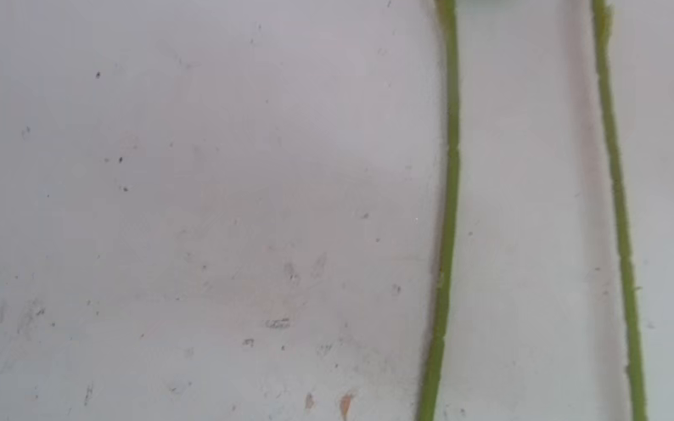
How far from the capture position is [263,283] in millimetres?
207

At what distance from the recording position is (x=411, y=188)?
0.216m

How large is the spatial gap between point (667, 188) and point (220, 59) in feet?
0.608

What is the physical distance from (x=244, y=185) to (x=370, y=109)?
2.20 inches

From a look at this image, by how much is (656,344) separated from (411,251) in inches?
3.81

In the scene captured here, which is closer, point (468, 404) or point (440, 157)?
point (468, 404)

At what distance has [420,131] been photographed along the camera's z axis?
0.222 metres

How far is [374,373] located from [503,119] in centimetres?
10.6

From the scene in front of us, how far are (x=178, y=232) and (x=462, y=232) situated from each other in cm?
10.4

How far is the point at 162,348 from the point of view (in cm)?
20.2

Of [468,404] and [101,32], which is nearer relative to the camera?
[468,404]

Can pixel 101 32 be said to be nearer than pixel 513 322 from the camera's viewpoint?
No

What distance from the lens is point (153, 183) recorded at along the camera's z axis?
0.216 m

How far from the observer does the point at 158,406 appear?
0.197 m

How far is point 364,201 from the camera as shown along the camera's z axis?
214 mm

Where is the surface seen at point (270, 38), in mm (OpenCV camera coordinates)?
(-25, -65, 232)

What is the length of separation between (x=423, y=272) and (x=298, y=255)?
0.151 feet

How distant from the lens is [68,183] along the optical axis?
21.6cm

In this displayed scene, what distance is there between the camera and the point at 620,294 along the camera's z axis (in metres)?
0.206

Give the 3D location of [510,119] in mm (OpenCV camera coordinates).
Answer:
(71, -35, 224)

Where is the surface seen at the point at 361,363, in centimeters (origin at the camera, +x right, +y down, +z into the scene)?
(1.0, 5.0, 20.0)
